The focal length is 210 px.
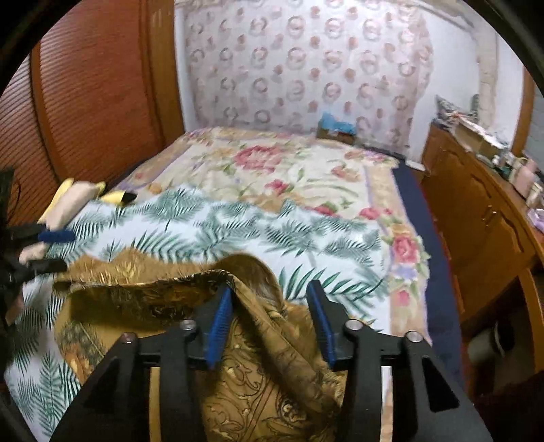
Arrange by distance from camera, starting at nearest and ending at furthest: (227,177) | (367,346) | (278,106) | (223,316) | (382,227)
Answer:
(367,346)
(223,316)
(382,227)
(227,177)
(278,106)

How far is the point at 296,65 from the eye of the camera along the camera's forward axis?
1.329m

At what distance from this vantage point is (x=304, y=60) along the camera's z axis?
1282mm

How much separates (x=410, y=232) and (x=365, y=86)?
1.378 meters

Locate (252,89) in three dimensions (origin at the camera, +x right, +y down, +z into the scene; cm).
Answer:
(-16.6, -126.9, 156.4)

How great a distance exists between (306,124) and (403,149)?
0.934 meters

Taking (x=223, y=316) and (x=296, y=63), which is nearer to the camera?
(x=223, y=316)

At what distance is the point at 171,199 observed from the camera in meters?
0.628

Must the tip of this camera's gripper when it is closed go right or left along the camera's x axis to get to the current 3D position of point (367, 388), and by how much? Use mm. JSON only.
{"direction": "right", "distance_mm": 28}

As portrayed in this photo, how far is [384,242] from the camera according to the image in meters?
0.626

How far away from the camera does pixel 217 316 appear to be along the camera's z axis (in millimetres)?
85

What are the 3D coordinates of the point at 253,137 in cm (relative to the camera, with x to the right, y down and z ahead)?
(-10.9, -58.6, 121.5)

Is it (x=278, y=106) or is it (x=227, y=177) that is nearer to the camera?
(x=227, y=177)

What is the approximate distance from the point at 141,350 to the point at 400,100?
78.74 inches

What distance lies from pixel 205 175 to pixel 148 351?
0.925 metres

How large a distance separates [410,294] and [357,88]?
163.5cm

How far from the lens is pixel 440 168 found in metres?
1.201

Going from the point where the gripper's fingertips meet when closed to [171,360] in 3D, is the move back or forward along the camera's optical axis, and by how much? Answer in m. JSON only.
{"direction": "back", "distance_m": 0.074}

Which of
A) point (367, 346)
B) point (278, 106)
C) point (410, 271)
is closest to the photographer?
point (367, 346)

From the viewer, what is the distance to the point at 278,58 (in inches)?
51.68

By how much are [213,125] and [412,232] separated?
198.3cm

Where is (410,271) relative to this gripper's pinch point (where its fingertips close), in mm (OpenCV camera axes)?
(432, 86, 409)

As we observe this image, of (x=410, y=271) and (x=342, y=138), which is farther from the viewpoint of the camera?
(x=342, y=138)

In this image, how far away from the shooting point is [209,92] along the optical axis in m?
1.647

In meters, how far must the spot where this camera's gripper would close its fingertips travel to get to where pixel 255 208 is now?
0.566

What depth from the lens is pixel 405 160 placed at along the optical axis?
1542 millimetres

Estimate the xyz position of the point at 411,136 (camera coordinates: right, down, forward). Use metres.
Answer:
(1.281, -0.868, 1.454)
